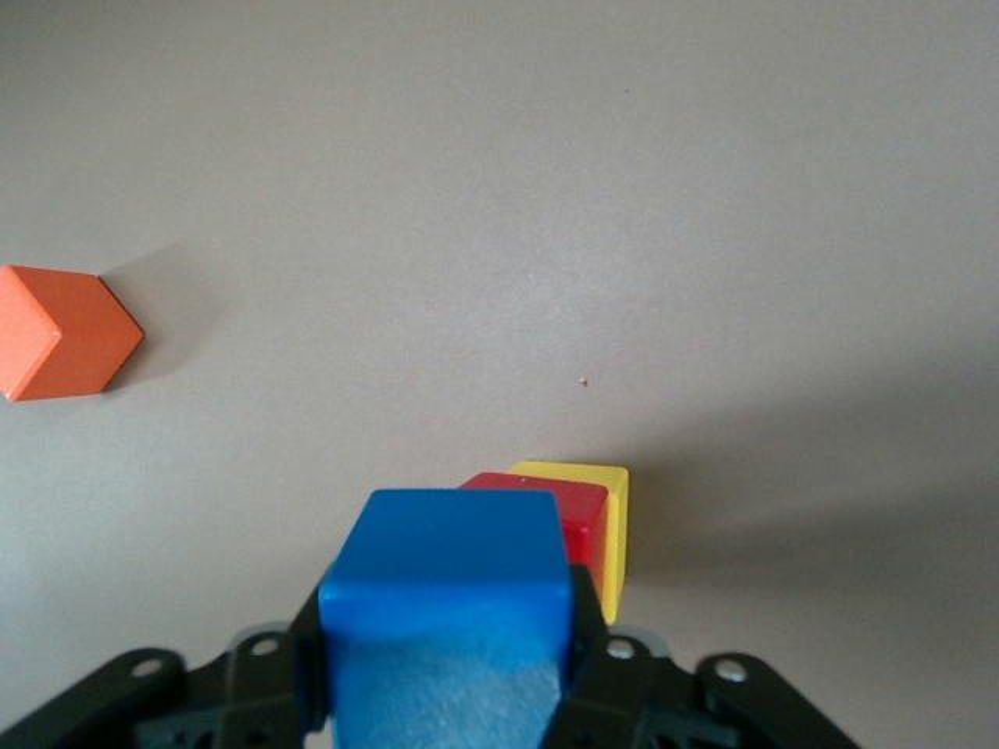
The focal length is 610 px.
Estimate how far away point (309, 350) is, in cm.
30.6
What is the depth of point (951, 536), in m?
0.230
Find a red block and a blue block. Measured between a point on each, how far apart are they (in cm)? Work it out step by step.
Red block: at (581, 503), depth ≈ 19.2 cm
Blue block: at (445, 593), depth ≈ 12.1 cm
Offset across the image ≈ 3.7 cm
Depth offset = 19.2 - 12.1 = 7.1 cm
Total distance = √(offset across the image² + depth offset²) = √(3.7² + 7.1²) = 8.0 cm
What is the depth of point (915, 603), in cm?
23.5
